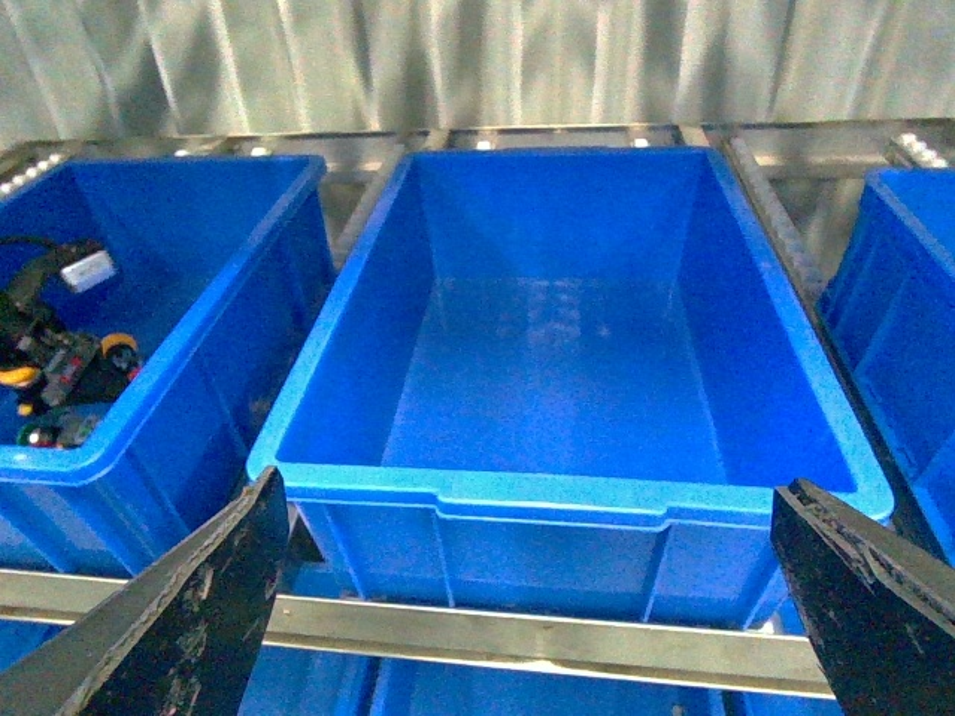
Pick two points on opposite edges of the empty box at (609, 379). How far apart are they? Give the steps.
Actual span: about 35.7 cm
Edges: (300, 355), (847, 399)
Span in pixels = sqrt((847 - 300)^2 + (399 - 355)^2) = 549 px
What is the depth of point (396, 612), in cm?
41.2
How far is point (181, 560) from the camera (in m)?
0.07
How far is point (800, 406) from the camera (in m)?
0.38
